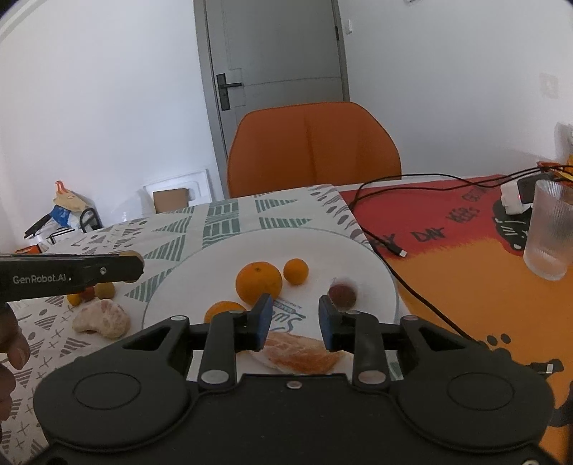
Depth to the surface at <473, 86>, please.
Approximately 54.8 cm
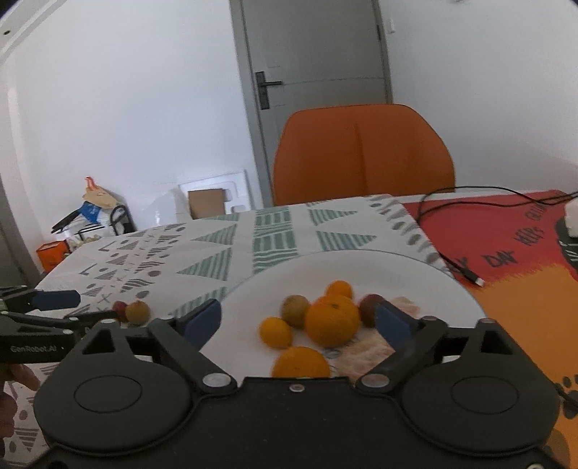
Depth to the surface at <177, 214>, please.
Approximately 150.5 cm
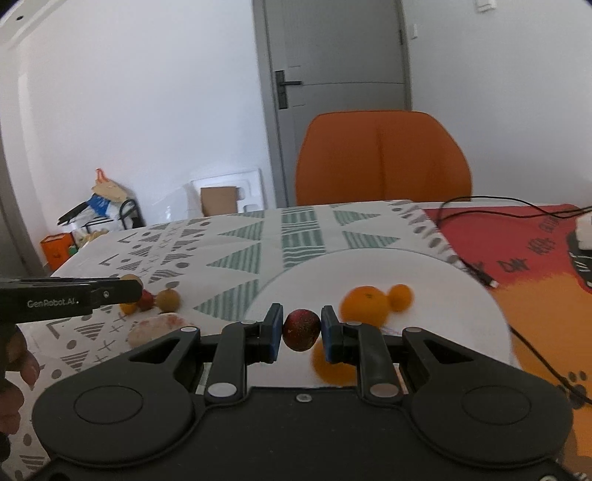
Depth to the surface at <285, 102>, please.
Approximately 143.5 cm
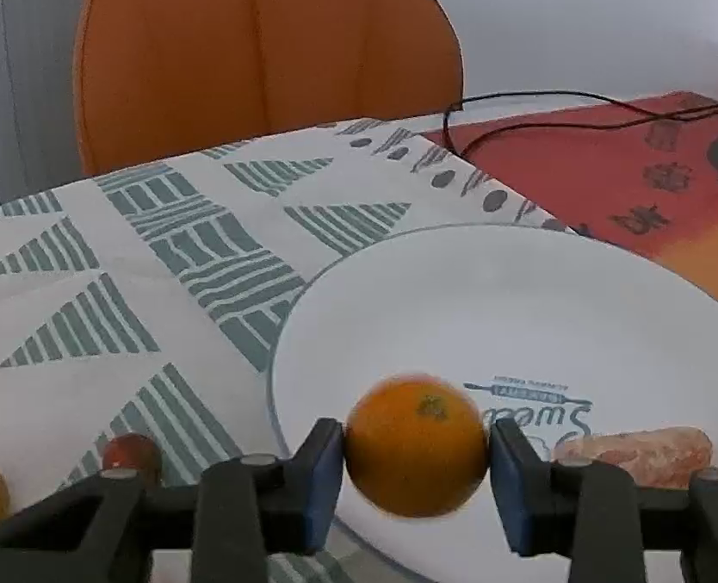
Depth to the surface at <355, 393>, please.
Approximately 24.3 cm
